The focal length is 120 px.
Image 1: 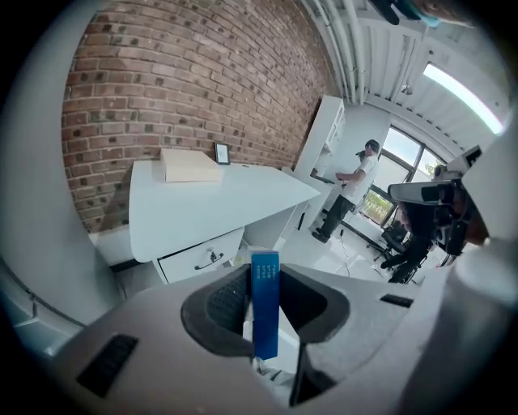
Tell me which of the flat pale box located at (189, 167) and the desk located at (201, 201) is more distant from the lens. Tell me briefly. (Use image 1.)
the flat pale box
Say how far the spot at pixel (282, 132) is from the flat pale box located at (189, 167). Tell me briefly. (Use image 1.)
Approximately 1091 millimetres.
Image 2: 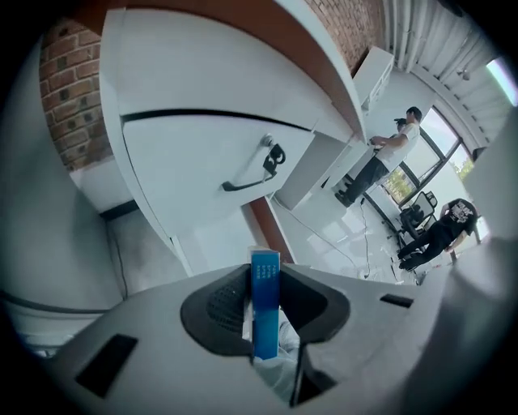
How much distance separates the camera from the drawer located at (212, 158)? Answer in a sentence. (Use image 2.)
The drawer located at (212, 158) sits about 124 millimetres away.
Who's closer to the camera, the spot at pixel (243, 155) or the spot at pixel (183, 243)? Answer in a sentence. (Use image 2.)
The spot at pixel (243, 155) is the nearer one.
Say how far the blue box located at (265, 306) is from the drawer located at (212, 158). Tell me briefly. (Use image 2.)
Estimated: 154 millimetres.
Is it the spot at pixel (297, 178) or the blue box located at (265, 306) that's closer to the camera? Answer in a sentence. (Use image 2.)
The blue box located at (265, 306) is nearer the lens.
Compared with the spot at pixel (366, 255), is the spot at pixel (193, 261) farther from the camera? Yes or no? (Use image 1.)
no
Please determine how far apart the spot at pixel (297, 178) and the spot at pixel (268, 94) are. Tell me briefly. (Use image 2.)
Roughly 808 millimetres.
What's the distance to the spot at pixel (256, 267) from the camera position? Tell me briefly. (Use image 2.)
94 millimetres from the camera.
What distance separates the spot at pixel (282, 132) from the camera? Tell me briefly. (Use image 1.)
Close to 1152 millimetres.
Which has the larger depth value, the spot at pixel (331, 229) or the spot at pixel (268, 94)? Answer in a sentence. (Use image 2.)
The spot at pixel (331, 229), it's more distant.
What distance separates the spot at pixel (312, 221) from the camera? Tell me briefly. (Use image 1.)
Looks like 1754 millimetres.
